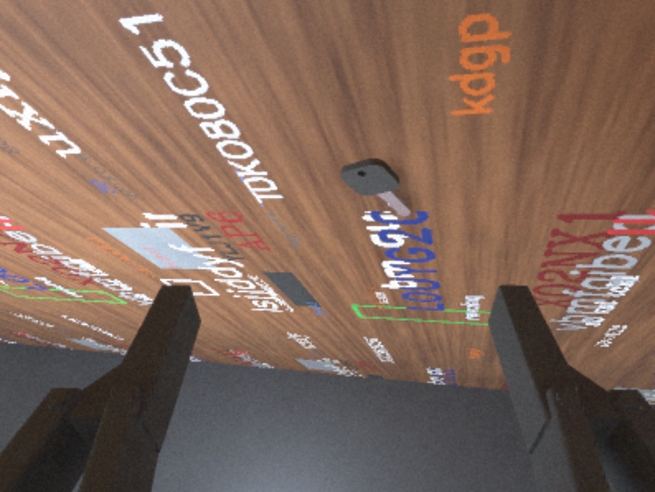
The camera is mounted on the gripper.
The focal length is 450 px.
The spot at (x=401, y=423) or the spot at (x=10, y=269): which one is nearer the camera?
That's the spot at (x=10, y=269).
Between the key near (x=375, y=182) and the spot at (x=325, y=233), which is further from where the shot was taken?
It would be the spot at (x=325, y=233).
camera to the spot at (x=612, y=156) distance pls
Close to 155 mm.
